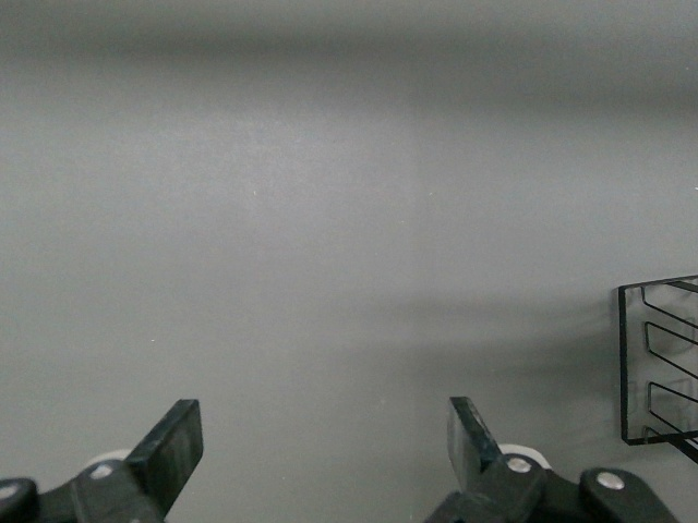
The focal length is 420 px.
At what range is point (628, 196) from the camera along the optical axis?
1.812ft

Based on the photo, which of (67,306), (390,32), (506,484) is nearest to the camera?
(506,484)

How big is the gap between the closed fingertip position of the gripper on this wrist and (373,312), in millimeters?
412

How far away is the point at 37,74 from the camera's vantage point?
0.535 m

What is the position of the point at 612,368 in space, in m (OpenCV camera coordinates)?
(0.362, 0.143, 0.583)

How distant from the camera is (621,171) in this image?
548 millimetres

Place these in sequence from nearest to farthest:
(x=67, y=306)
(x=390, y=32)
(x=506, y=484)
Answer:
(x=506, y=484), (x=390, y=32), (x=67, y=306)

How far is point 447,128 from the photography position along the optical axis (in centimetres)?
54.2

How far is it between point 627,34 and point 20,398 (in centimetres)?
94.6

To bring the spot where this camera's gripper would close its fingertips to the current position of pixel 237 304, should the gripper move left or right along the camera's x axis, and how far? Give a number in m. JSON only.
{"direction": "left", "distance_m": 0.146}

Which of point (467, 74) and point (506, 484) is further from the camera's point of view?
point (467, 74)

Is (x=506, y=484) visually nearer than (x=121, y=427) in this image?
Yes

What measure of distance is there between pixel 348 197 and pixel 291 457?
0.375 metres

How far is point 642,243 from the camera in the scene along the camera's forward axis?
560 mm

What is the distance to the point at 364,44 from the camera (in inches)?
20.84

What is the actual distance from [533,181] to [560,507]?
0.518 m

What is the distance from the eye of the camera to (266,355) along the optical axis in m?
0.583

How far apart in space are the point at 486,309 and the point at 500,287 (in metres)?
0.036

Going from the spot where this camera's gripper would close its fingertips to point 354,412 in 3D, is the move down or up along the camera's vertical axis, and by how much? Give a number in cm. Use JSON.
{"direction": "down", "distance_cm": 14.3}

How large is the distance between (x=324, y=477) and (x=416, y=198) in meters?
0.415

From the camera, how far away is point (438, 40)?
52.8 centimetres

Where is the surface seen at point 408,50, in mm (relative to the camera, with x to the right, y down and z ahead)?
(71, -272, 530)

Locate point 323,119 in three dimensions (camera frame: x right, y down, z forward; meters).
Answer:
(-0.037, -0.189, 0.541)

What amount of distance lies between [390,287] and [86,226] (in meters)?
0.415

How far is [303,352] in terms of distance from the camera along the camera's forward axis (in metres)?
0.582

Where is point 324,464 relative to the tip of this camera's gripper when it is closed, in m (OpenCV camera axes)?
(-0.030, 0.223, 0.439)
